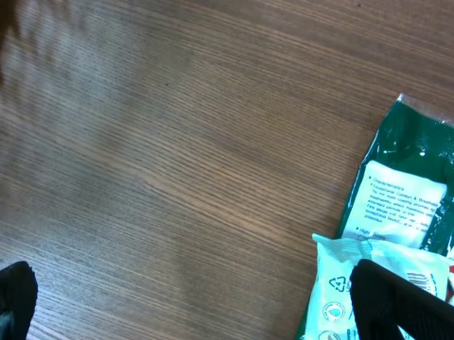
(1) How far to the left or right of where the gripper is pointing is the package located at [420, 265]? Answer in a sentence.
Solution: For the fingers to line up with the package located at [420, 265], the hand should shift 13.7 cm to the right.
(2) Would lining up on the green packet located at [420, 206] mean heading right?
Solution: yes
(3) How far away along the pointing direction is the green packet located at [420, 206] from the gripper fingertips? Answer in a sentence.
Solution: Along the tool axis, the green packet located at [420, 206] sits beyond the tool tip by 9.8 cm.
(4) How far ahead of the fingertips, along the approach axis, is the package located at [420, 265]? Answer in a sentence.
Solution: Measured along the approach axis, the fingertips are short of the package located at [420, 265] by 7.0 cm.
